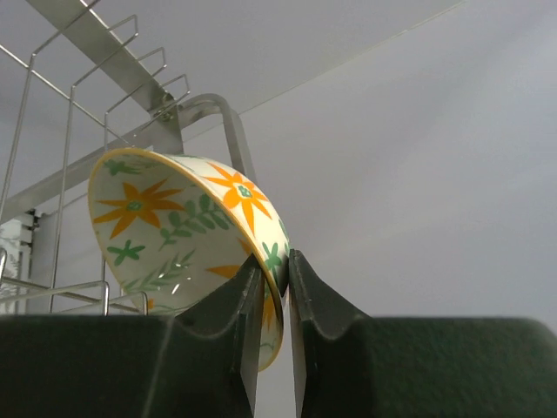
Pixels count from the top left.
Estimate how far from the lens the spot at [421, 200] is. 35.4 cm
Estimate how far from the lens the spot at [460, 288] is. 31.3 cm
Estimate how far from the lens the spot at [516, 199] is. 31.8 cm
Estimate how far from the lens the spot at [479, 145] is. 35.0 cm
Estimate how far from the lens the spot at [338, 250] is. 37.4 cm
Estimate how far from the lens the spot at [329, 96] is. 44.9 cm
